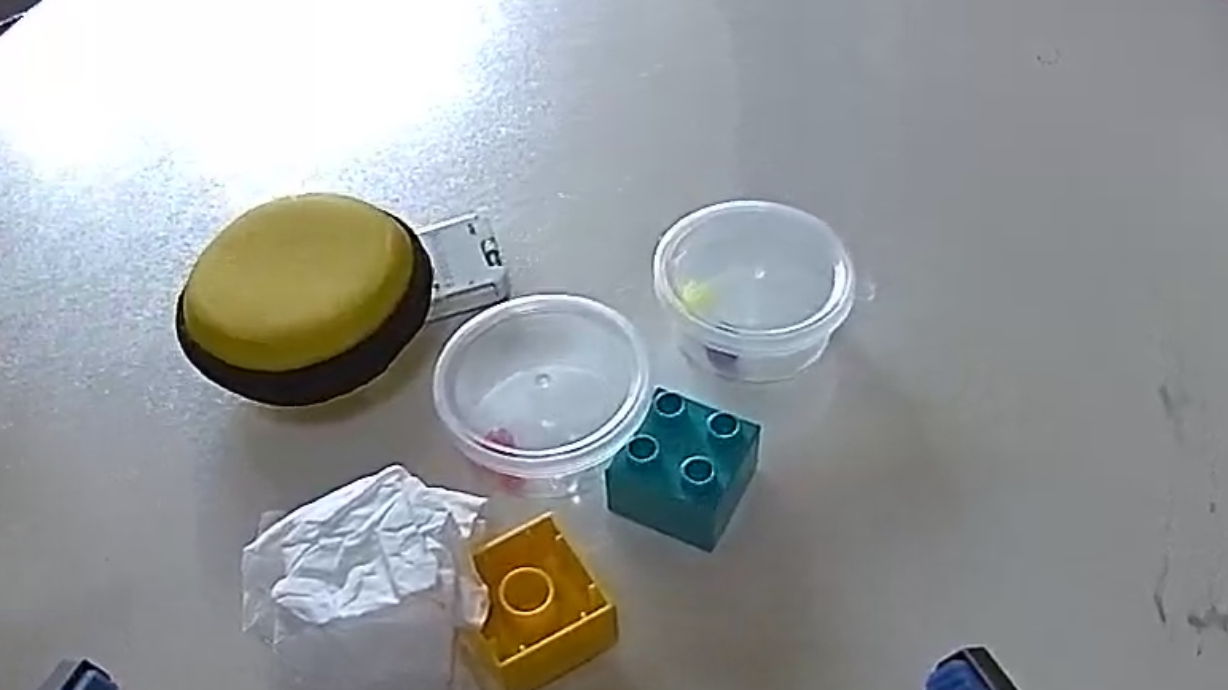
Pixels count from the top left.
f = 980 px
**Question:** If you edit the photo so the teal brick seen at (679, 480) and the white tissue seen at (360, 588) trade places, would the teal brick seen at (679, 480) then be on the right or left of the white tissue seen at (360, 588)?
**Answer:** Left

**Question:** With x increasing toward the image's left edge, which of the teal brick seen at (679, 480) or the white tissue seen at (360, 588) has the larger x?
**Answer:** The white tissue

